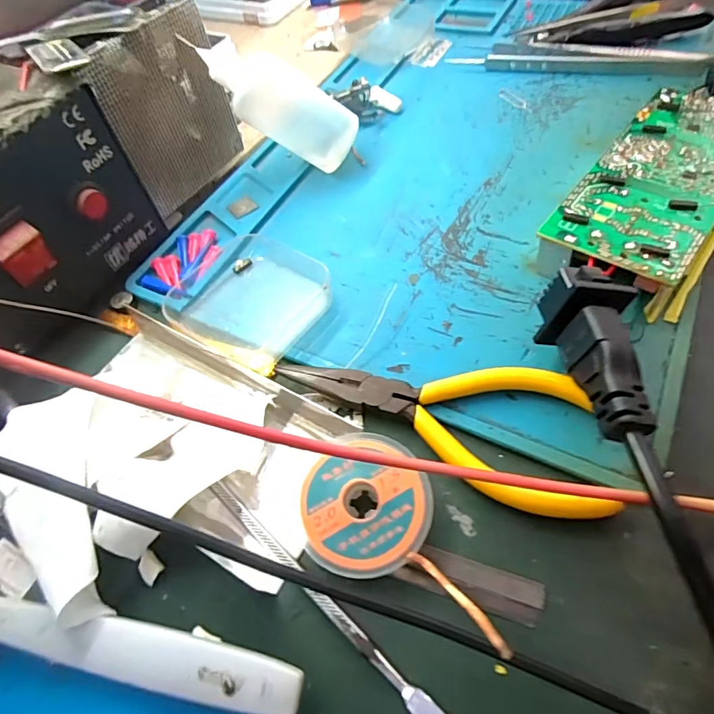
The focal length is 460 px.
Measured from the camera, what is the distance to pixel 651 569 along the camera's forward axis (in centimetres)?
14.5

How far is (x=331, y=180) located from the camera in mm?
269

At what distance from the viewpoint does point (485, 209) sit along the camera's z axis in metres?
0.24

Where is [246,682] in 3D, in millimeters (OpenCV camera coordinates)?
(-31, 90, 128)

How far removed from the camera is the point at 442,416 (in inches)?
7.02

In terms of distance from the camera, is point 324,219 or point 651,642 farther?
point 324,219

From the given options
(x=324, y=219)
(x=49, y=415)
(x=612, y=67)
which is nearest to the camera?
(x=49, y=415)

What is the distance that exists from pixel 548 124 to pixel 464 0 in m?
0.18

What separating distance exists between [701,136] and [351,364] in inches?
7.72

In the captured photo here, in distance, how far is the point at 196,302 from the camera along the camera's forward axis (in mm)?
223

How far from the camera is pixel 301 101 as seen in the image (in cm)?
25.0

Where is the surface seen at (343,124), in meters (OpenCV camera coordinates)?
(-0.007, -0.130, 0.259)

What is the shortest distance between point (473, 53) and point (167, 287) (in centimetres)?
27.1

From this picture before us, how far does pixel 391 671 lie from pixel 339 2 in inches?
19.67

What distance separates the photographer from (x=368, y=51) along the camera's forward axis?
0.34 m

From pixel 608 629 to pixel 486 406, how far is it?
78 millimetres

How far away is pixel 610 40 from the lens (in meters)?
0.31

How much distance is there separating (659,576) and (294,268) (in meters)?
0.19

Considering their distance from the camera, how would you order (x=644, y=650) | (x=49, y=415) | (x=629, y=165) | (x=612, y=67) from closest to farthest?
(x=644, y=650)
(x=49, y=415)
(x=629, y=165)
(x=612, y=67)

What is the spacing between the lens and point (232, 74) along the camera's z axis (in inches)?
9.26

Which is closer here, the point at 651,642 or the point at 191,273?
the point at 651,642

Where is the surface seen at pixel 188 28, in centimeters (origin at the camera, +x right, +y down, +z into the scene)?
(-8.3, -16.2, 22.9)

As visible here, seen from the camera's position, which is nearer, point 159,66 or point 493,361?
point 493,361
